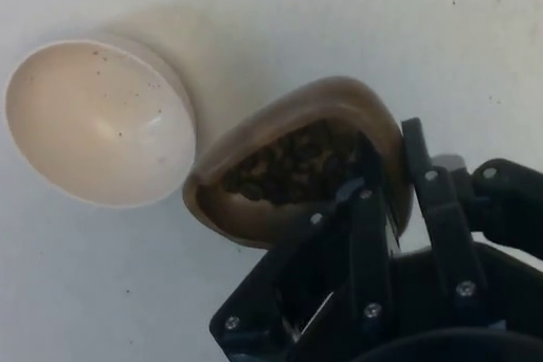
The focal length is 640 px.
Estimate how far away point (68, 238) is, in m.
0.539
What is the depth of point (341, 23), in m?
0.409
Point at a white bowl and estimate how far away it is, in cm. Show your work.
Pixel: (98, 110)
Edge pixels: (13, 136), (191, 109)
Apparent span = √((191 - 13)² + (136 - 109)²) = 180 px
True span ≈ 11.7 cm
Distance = focal length · true span / apparent span = 640 · 11.7 / 180 = 41.6 cm
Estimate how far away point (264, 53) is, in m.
0.425
